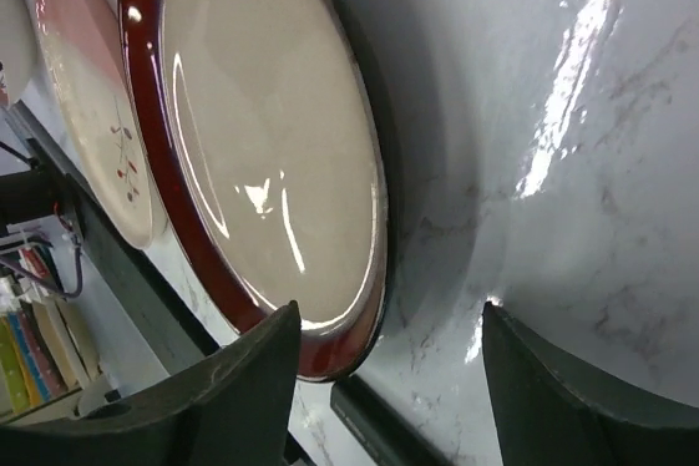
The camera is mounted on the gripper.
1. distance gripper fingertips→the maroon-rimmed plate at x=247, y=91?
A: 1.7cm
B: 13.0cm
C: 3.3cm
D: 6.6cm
B: 13.0cm
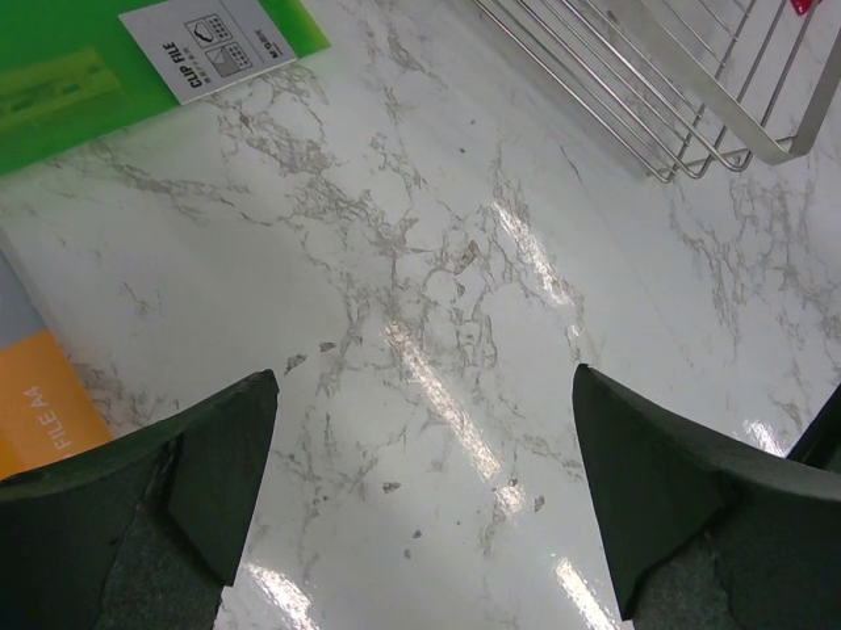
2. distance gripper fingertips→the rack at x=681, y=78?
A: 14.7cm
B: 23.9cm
B: 23.9cm
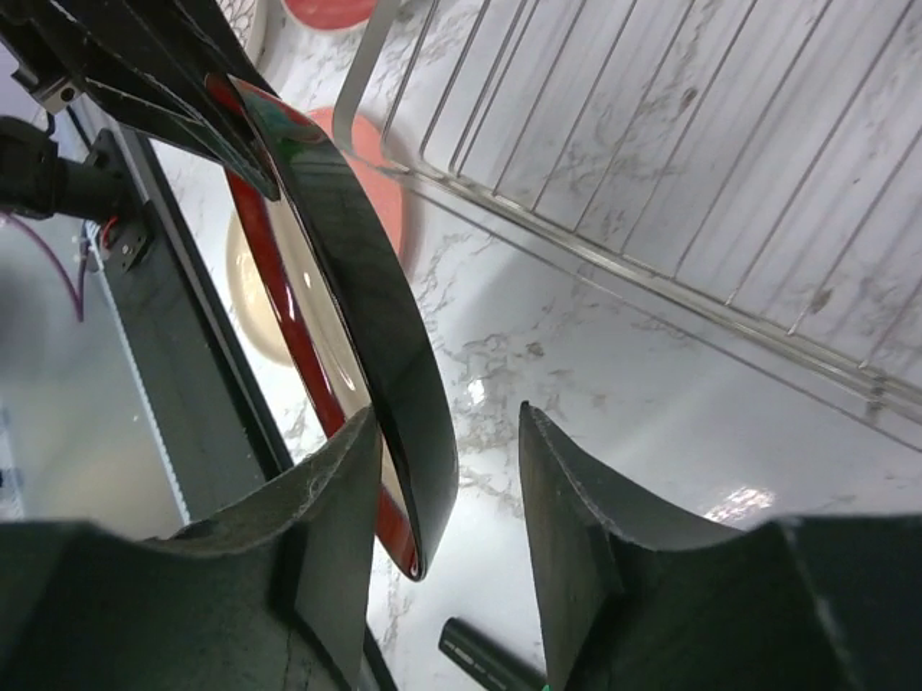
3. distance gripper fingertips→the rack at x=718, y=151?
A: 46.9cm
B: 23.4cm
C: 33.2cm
B: 23.4cm
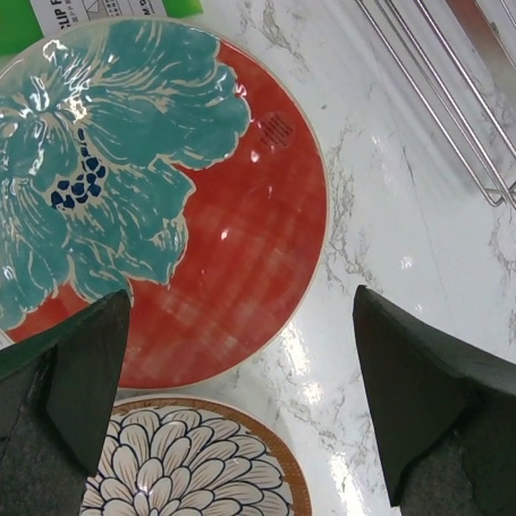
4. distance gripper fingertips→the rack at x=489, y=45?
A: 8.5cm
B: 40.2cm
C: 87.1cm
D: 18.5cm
D: 18.5cm
